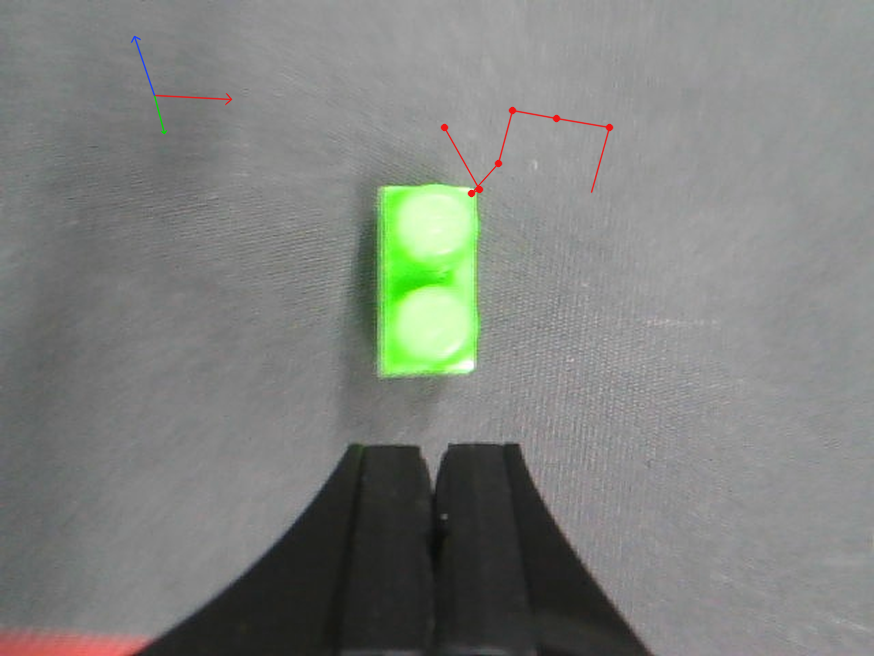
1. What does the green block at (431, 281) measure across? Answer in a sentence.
The span of the green block at (431, 281) from edge to edge is 34 mm.
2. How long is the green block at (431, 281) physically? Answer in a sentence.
Physically, the green block at (431, 281) is about 61 mm in length.
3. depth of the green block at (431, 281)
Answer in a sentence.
The depth of the green block at (431, 281) is 223 mm.
